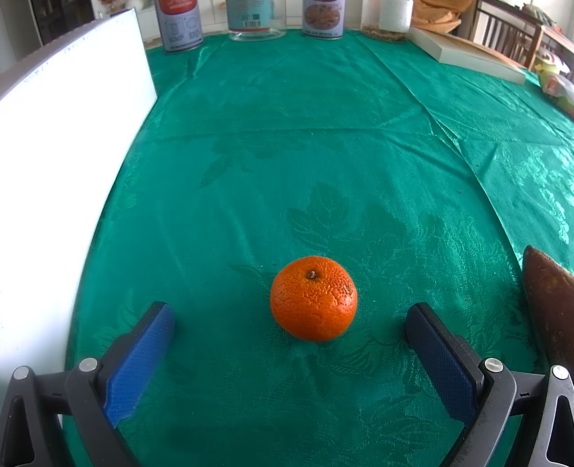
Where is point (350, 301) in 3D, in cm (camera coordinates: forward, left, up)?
(9.7, -2.3, -2.5)

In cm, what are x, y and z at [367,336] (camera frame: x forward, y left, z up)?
(11.0, -3.4, -4.4)

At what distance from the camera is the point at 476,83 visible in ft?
0.905

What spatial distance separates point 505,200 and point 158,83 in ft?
1.157

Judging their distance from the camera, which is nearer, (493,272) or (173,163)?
(493,272)

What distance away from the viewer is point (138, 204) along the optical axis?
0.504 ft

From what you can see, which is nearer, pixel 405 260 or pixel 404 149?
pixel 405 260

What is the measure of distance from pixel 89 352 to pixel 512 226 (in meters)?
0.256

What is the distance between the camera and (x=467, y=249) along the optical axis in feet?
0.433

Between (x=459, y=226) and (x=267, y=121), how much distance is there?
6.04 inches

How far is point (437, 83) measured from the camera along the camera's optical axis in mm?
256

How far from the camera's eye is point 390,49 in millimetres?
322

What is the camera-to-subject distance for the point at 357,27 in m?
0.384

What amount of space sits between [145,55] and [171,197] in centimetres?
15.4

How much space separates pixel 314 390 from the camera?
0.320 feet

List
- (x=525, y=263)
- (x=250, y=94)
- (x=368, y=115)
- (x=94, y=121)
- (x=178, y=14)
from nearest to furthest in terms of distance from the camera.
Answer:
(x=525, y=263) < (x=94, y=121) < (x=368, y=115) < (x=250, y=94) < (x=178, y=14)

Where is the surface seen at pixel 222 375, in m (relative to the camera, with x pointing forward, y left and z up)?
(0.101, 0.026, -0.058)

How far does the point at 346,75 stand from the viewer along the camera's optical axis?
25.1 cm

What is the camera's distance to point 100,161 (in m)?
0.147

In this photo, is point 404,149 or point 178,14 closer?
point 404,149

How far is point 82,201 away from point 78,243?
0.082 ft

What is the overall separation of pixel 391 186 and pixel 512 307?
0.103m

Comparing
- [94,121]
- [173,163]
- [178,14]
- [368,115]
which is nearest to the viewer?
[94,121]
